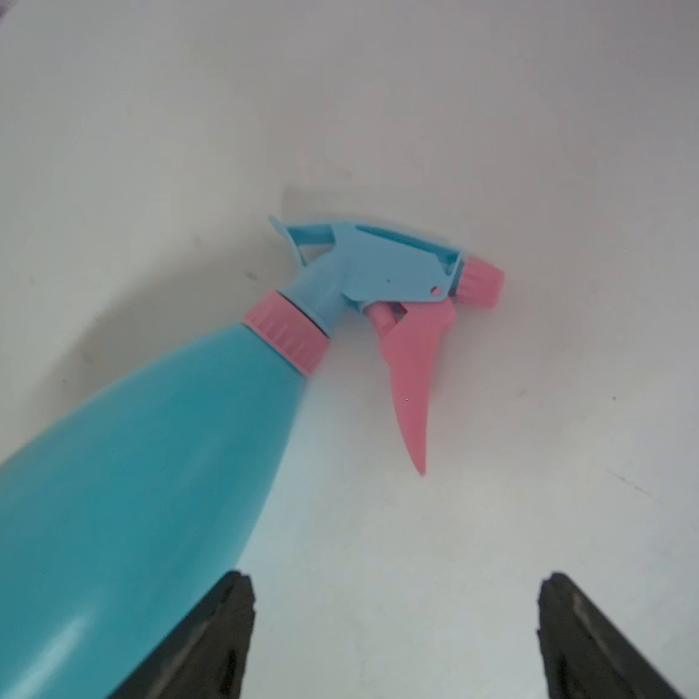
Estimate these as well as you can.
how much distance between gripper fingers and the blue spray bottle
Answer in mm.
Answer: 86 millimetres
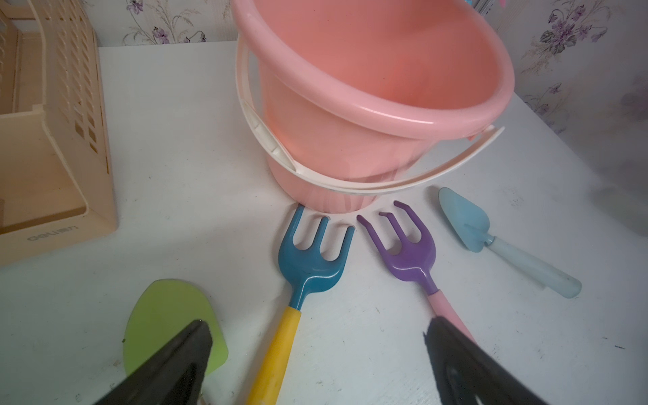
how much distance between gripper fingers and the shovel seen at 466,217
Answer in mm.
Answer: 311 millimetres
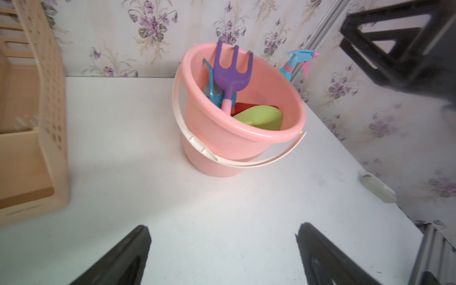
how much distance between gripper fingers and the purple fork
Answer in mm.
Answer: 232 millimetres
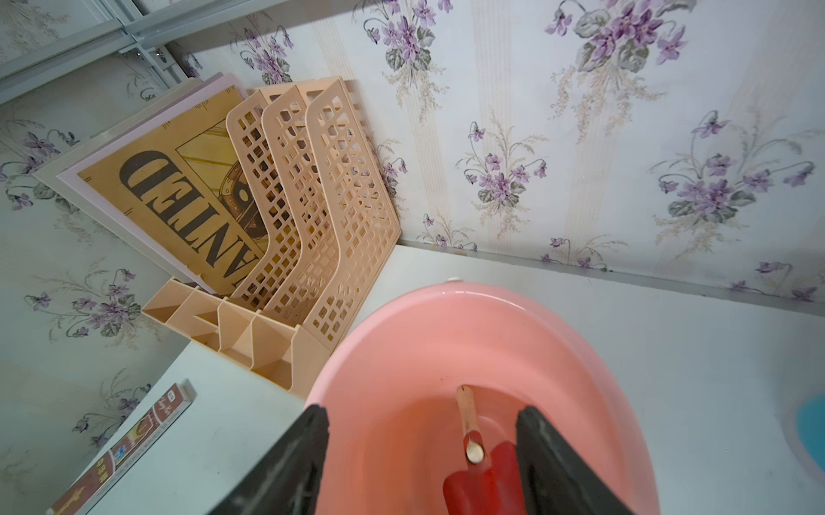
how much distance between gripper fingers and the pink bucket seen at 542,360
Answer in mm.
Answer: 175 millimetres
